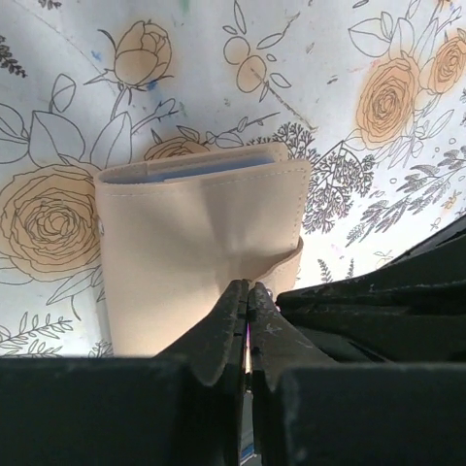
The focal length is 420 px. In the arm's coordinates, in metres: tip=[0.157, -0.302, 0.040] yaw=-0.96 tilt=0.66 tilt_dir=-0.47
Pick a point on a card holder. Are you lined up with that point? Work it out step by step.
Card holder: at (200, 211)
Spot straight below the gripper: (204, 249)
Gap right in the picture ≈ -0.015 m
Gap up in the picture ≈ 0.035 m
Picture right, in the arm's axes = (cos(yaw), sin(yaw)) = (cos(-0.96), sin(-0.96)) = (0.574, -0.819)
Picture up, in the arm's axes = (-sin(yaw), cos(yaw)) = (0.819, 0.574)
Move = gap right · picture right + gap up · picture up = -0.015 · (0.574, -0.819) + 0.035 · (0.819, 0.574) = (0.020, 0.032) m
Goal = tip + move = (0.157, -0.302) + (0.020, 0.032) = (0.177, -0.270) m
Distance to move = √(0.020² + 0.032²) = 0.038 m
Lined up (within 0.02 m)? 0.038 ≥ 0.02, so no
